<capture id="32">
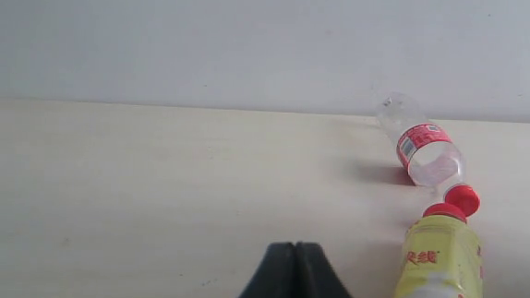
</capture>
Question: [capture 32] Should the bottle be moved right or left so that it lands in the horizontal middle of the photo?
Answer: Left.

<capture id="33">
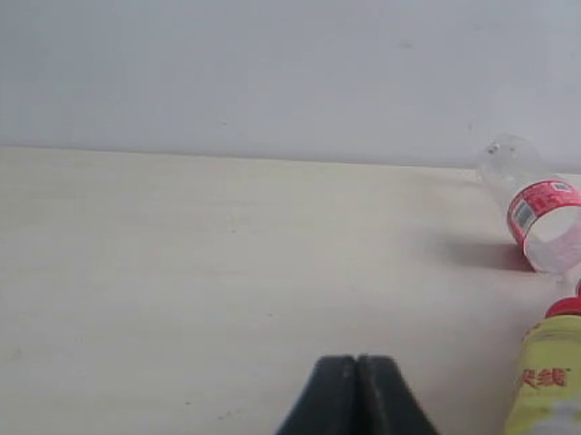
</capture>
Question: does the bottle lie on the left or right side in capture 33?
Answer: Right.

